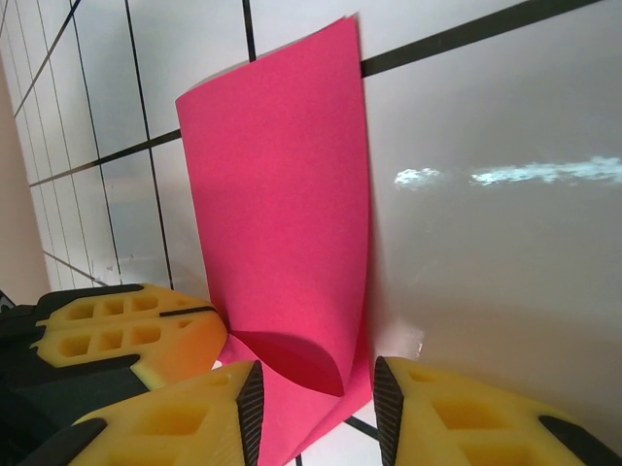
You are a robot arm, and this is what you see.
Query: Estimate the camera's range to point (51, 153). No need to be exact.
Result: About 0.40 m.
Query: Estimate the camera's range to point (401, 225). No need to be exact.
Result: About 0.09 m.
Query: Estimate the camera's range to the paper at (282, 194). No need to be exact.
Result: About 0.12 m.
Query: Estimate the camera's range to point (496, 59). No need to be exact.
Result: About 0.07 m.
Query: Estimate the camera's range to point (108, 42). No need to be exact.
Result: About 0.22 m.
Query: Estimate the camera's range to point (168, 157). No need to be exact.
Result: About 0.18 m.
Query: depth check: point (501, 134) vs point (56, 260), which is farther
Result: Point (56, 260).
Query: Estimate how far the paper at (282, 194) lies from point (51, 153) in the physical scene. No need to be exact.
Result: About 0.38 m.
